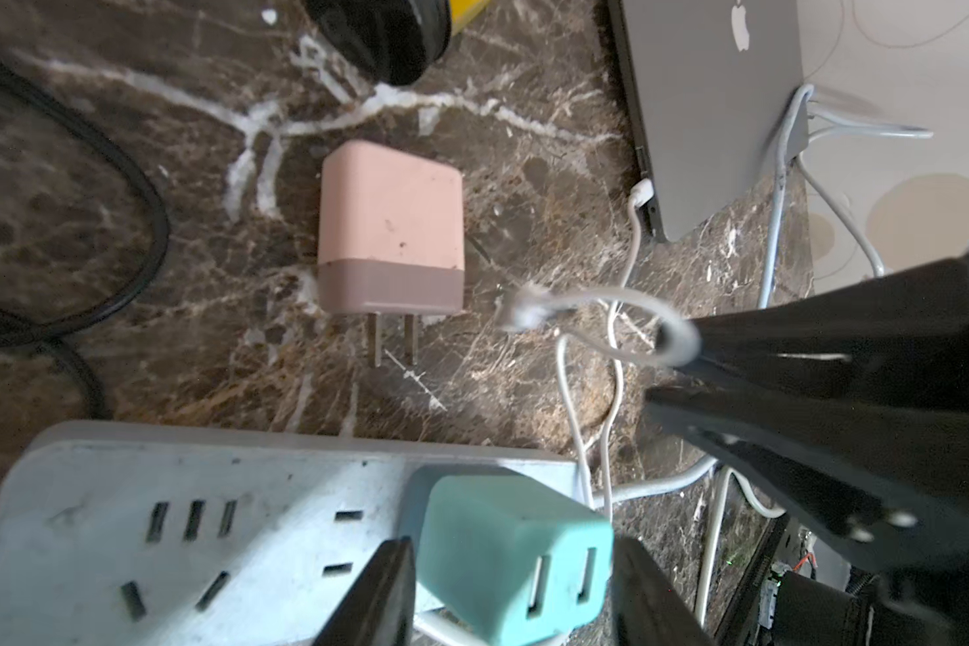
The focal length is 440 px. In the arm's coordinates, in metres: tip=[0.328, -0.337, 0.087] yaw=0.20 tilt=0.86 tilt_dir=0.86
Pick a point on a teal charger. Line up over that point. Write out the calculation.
Teal charger: at (512, 552)
Spot straight below the gripper: (497, 555)
Offset right in the picture ≈ 0.001 m
Offset up in the picture ≈ 0.002 m
Picture right, in the arm's axes = (cos(yaw), sin(yaw)) = (cos(0.20), sin(0.20)) = (0.980, 0.199)
Picture up, in the arm's axes = (-sin(yaw), cos(yaw)) = (-0.199, 0.980)
Move = offset right × picture right + offset up × picture up = 0.001 × (0.980, 0.199) + 0.002 × (-0.199, 0.980) = (0.001, 0.002) m
Goal = tip + move = (0.328, -0.337) + (0.001, 0.002) = (0.329, -0.335) m
Distance to move = √(0.001² + 0.002²) = 0.002 m
Lined up to begin with (within 0.02 m)? 0.002 < 0.02, so yes
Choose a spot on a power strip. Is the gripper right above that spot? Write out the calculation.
Power strip: at (175, 549)
Spot straight below the gripper: (497, 555)
Offset right in the picture ≈ -0.054 m
Offset up in the picture ≈ 0.004 m
Picture right, in the arm's axes = (cos(yaw), sin(yaw)) = (cos(0.20), sin(0.20)) = (0.980, 0.199)
Picture up, in the arm's axes = (-sin(yaw), cos(yaw)) = (-0.199, 0.980)
Move = offset right × picture right + offset up × picture up = -0.054 × (0.980, 0.199) + 0.004 × (-0.199, 0.980) = (-0.054, -0.007) m
Goal = tip + move = (0.328, -0.337) + (-0.054, -0.007) = (0.274, -0.344) m
Distance to move = √((-0.054)² + (-0.007)²) = 0.054 m
Lined up (within 0.02 m)? 0.054 ≥ 0.02, so no
